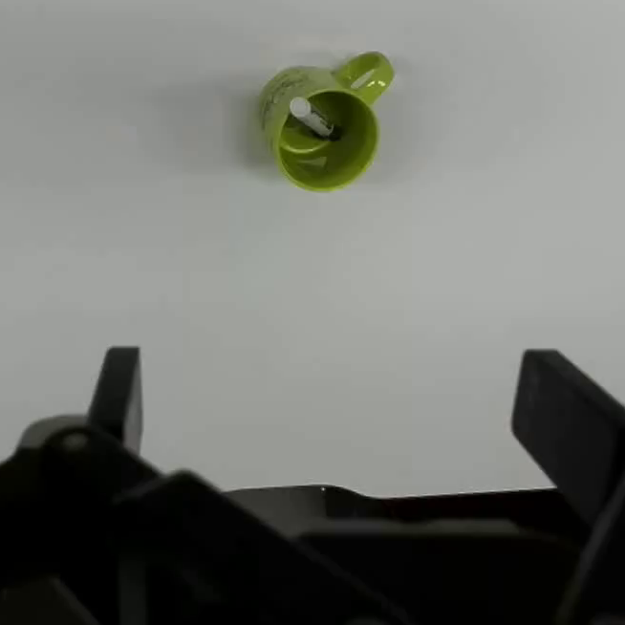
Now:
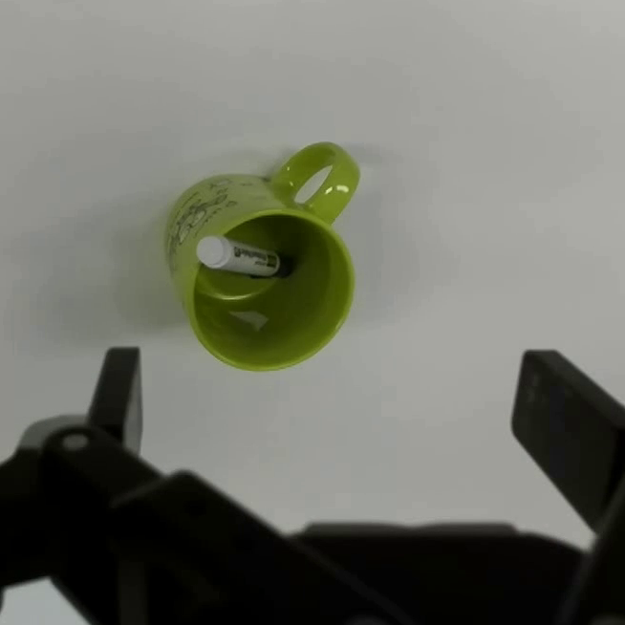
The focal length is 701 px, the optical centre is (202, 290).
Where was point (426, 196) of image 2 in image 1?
[439, 98]
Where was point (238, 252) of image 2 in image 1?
[313, 111]
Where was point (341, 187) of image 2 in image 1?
[380, 82]
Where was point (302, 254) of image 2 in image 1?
[348, 127]
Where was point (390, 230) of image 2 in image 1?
[410, 119]
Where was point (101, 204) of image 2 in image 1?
[222, 76]
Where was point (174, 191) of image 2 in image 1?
[271, 73]
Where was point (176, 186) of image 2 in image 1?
[272, 70]
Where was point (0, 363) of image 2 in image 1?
[141, 176]
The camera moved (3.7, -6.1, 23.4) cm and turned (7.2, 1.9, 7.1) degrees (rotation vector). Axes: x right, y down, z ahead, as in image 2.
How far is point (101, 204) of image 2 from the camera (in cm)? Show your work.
Match in image 1: (222, 76)
Lens distortion: small
With the camera's turn undone = (222, 76) rotated by (-7.2, -1.9, -7.1) degrees = (178, 170)
Parallax in x = 178 - 101 = 77 px
Pixels from centre = 178 - 202 = -24 px
Depth = (focal length * move right - pixels from centre * move ahead) / parallax = (701 * 3.7 - (-24) * 23.4) / 77 = (2593.7 - (-561.6)) / 77 = 3155.3 / 77 = 41.0 cm
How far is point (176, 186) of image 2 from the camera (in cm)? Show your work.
Match in image 1: (272, 70)
Lens distortion: small
With the camera's turn undone = (272, 70) rotated by (-7.2, -1.9, -7.1) degrees = (225, 158)
Parallax in x = 225 - 176 = 49 px
Pixels from centre = 225 - 202 = 23 px
Depth = (focal length * move right - pixels from centre * move ahead) / parallax = (701 * 3.7 - 23 * 23.4) / 49 = (2593.7 - 538.2) / 49 = 2055.5 / 49 = 41.9 cm
